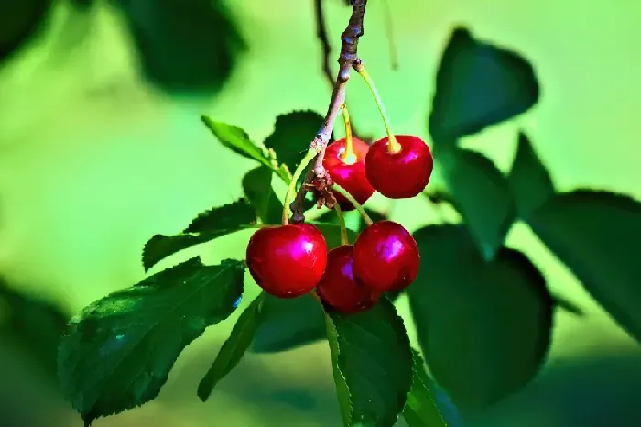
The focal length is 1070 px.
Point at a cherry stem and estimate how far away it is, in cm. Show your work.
Position in the image: (379, 104)
Opposite edges: (359, 60), (397, 151)
Span in the image = sqrt((397 - 359)^2 + (151 - 60)^2) = 99 px
True span ≈ 2.4 cm
Depth = focal length * true span / span in the image = 1070 * 2.4 / 99 = 25.9 cm
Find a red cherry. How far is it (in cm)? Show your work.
Position in the image: (287, 258)
Opposite edges: (247, 266), (326, 252)
Span in the image = sqrt((326 - 247)^2 + (266 - 252)^2) = 80 px
True span ≈ 1.9 cm
Depth = focal length * true span / span in the image = 1070 * 1.9 / 80 = 25.4 cm
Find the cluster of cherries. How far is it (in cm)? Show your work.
Position in the image: (371, 249)
Opposite edges: (292, 297), (424, 143)
Span in the image = sqrt((424 - 292)^2 + (297 - 143)^2) = 203 px
True span ≈ 4.9 cm
Depth = focal length * true span / span in the image = 1070 * 4.9 / 203 = 25.8 cm
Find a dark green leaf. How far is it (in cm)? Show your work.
Position in the image: (142, 334)
Opposite edges: (65, 395), (239, 261)
Span in the image = sqrt((239 - 65)^2 + (395 - 261)^2) = 220 px
True span ≈ 5.4 cm
Depth = focal length * true span / span in the image = 1070 * 5.4 / 220 = 26.3 cm
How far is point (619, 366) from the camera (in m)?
0.482
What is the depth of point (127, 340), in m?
0.264
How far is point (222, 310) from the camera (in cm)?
27.1
